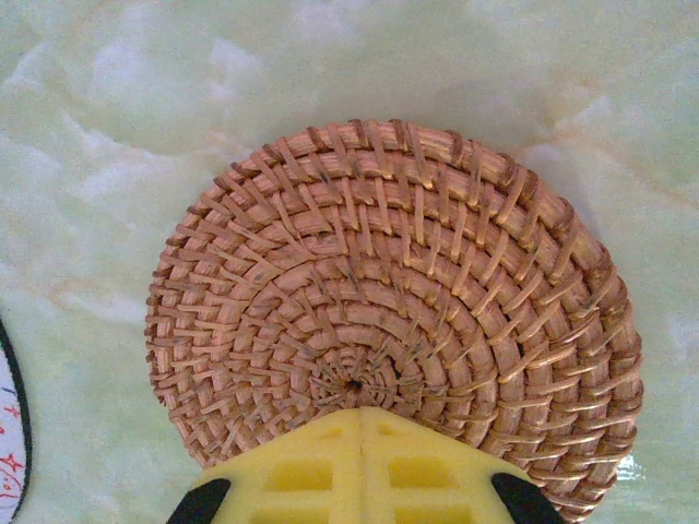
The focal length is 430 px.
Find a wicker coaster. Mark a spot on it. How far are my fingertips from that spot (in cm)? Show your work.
Where the fingertips would meet: pixel (360, 429), depth ≈ 9.3 cm
Wicker coaster: pixel (382, 307), depth ≈ 8.7 cm
Ahead = object depth − fingertip depth = 8.7 − 9.3 = -0.6 cm
Right of the fingertips ≈ 0.4 cm
Down from the fingertips ≈ -2.7 cm
Distance = √(ahead² + right² + down²) = √((-0.6)² + 0.4² + (-2.7)²) = 2.8 cm
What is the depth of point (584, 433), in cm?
8.3
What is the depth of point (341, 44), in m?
0.079
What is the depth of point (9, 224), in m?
0.111
